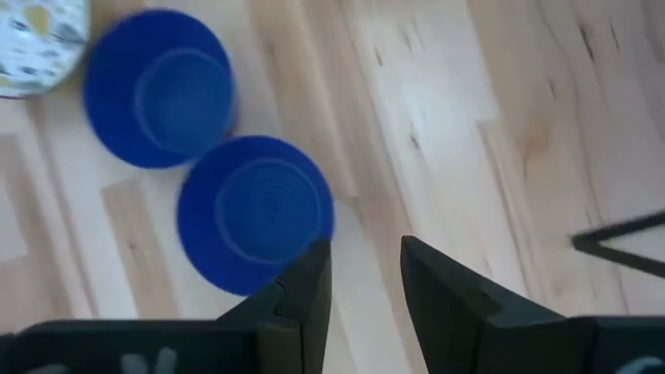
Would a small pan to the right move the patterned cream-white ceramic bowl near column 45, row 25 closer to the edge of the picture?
yes

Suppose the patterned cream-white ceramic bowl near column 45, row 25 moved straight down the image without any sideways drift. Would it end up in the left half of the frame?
yes

